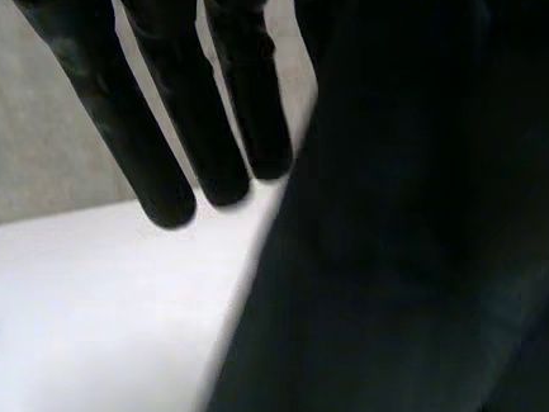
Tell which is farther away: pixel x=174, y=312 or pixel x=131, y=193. pixel x=131, y=193
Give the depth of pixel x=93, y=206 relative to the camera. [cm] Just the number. 65.2
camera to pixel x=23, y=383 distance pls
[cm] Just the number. 28.1
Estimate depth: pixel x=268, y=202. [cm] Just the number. 59.7
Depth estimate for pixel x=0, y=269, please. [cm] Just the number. 46.0
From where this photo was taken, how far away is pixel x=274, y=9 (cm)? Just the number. 69.3
